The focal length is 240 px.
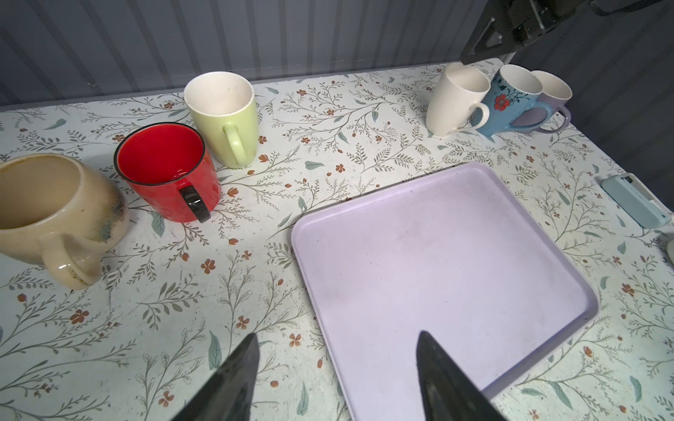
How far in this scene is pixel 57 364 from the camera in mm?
230

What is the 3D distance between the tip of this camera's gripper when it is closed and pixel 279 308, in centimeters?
20.8

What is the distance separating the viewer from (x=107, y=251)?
0.285 metres

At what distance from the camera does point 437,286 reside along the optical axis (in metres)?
0.320

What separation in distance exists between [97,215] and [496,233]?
1.690 ft

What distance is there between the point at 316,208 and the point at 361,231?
0.074m

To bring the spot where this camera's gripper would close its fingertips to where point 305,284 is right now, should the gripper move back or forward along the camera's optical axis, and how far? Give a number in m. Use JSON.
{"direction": "forward", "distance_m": 0.192}

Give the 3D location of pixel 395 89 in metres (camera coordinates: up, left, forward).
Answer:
(0.255, -0.130, 0.535)

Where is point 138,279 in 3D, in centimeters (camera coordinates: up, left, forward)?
(-7.5, 23.2, 27.5)

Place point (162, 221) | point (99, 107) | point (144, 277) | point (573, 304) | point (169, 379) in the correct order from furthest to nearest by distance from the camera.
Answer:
1. point (99, 107)
2. point (573, 304)
3. point (162, 221)
4. point (144, 277)
5. point (169, 379)

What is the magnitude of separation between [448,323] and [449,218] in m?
0.152

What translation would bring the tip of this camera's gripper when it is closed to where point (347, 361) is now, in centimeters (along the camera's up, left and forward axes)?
(-10.6, -1.2, 16.8)

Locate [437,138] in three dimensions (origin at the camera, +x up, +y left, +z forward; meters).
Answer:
(0.135, -0.201, 0.473)

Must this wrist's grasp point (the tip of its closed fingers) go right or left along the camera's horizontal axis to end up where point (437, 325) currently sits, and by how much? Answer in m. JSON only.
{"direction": "right", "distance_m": 0.125}

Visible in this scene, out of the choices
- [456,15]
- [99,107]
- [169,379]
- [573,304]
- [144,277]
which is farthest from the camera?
[456,15]

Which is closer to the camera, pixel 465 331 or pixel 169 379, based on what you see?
pixel 169 379

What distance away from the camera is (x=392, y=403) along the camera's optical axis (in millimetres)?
249

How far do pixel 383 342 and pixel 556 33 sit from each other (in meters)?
0.815

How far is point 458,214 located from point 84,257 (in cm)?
47.4

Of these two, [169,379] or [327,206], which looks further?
[327,206]

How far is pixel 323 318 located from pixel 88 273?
0.238 metres

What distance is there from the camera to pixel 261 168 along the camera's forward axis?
37.8 cm

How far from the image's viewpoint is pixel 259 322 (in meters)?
0.272

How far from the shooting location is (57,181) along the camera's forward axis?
0.259m

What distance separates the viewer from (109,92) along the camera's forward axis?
432 millimetres

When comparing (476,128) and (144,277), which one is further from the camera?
(476,128)

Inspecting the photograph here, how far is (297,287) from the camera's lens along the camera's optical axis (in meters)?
0.296
